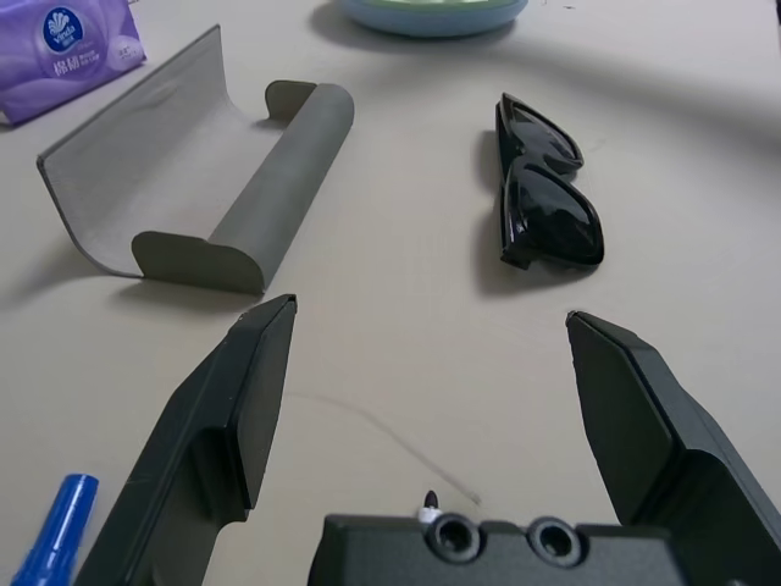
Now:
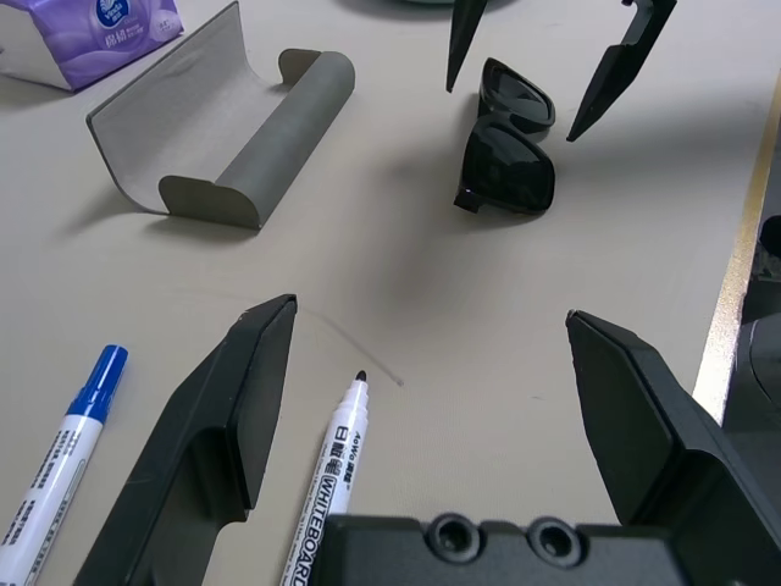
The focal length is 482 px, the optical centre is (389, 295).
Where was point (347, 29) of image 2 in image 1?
[333, 62]
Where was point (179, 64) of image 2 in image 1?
[154, 94]
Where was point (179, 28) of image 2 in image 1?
[142, 57]
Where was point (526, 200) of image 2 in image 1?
[576, 253]
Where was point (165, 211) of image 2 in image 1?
[138, 274]
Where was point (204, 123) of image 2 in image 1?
[181, 164]
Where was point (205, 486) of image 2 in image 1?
on the gripper
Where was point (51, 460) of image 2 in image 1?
out of view
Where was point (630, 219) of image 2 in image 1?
[691, 271]
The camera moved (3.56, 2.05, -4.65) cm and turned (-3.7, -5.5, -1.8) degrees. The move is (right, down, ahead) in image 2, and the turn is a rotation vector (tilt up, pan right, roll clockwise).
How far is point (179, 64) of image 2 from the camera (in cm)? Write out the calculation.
Match in image 1: (154, 94)
Lens distortion: small
With the camera's turn undone = (154, 94) rotated by (3.7, 5.5, 1.8) degrees = (210, 59)
Disparity in x = 210 − 179 = 31 px
Pixels from centre = 210 − 389 = -179 px
Depth = (focal length × move right − pixels from centre × move ahead) ÷ disparity = (482 × 3.56 − (-179) × (-4.65)) ÷ 31 = (1715.92 − 832.35) ÷ 31 = 883.57 ÷ 31 = 28.5 cm
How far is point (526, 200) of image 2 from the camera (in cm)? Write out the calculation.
Match in image 1: (576, 253)
Lens distortion: small
With the camera's turn undone = (576, 253) rotated by (3.7, 5.5, 1.8) degrees = (635, 226)
Disparity in x = 635 − 526 = 109 px
Pixels from centre = 635 − 389 = 246 px
Depth = (focal length × move right − pixels from centre × move ahead) ÷ disparity = (482 × 3.56 − 246 × (-4.65)) ÷ 109 = (1715.92 − (-1143.9)) ÷ 109 = 2859.82 ÷ 109 = 26.2 cm
